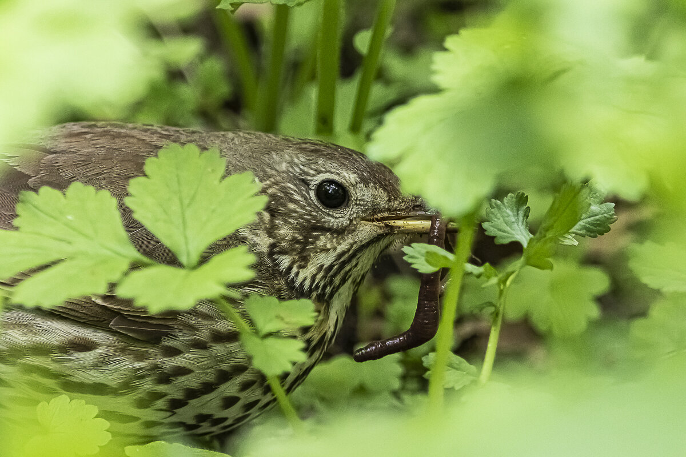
[INFO] camera range to the small green leaflet near (x=191, y=200): 21.7 centimetres
[INFO] d(the earthworm near (x=421, y=315), the small green leaflet near (x=191, y=200)): 8.5 centimetres
[INFO] farther of the thin green stem near (x=449, y=313) and the earthworm near (x=421, y=315): the earthworm
